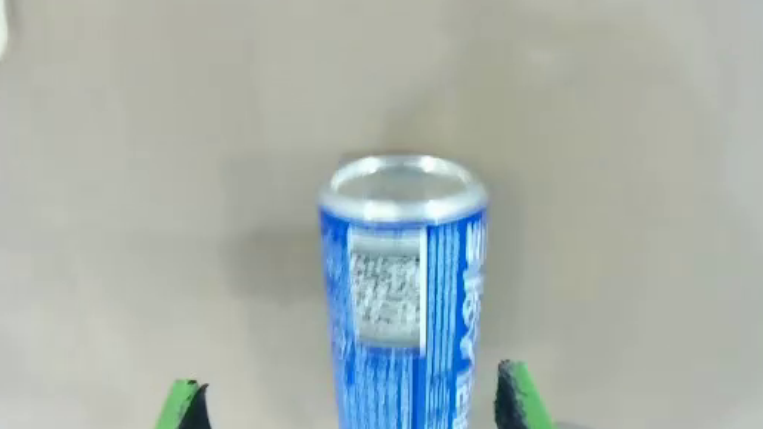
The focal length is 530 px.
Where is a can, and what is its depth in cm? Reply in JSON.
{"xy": [402, 218], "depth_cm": 14.6}
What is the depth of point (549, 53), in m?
0.17
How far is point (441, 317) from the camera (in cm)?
16.0
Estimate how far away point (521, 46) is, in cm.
17.1
